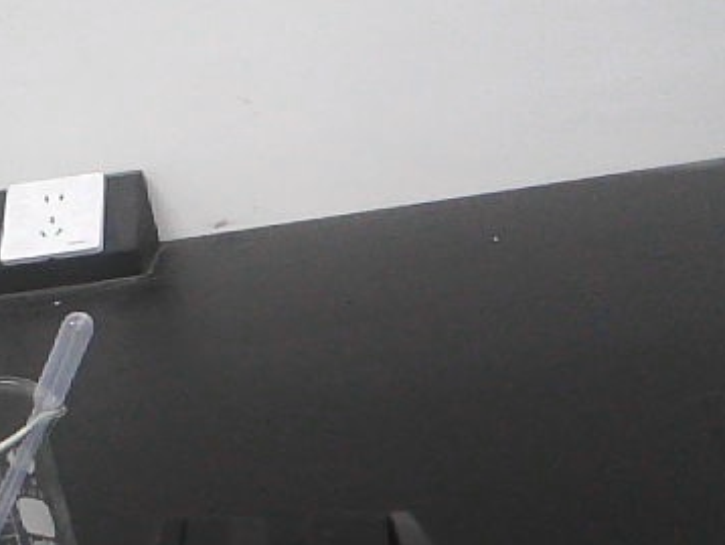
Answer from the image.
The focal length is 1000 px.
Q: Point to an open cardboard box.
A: no open cardboard box visible
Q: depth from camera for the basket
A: no basket in this image
Q: Find the pipette and give the pixel.
A: (x=21, y=456)
Q: Estimate how far from the lens pixel (x=600, y=102) is.
A: 85.9cm
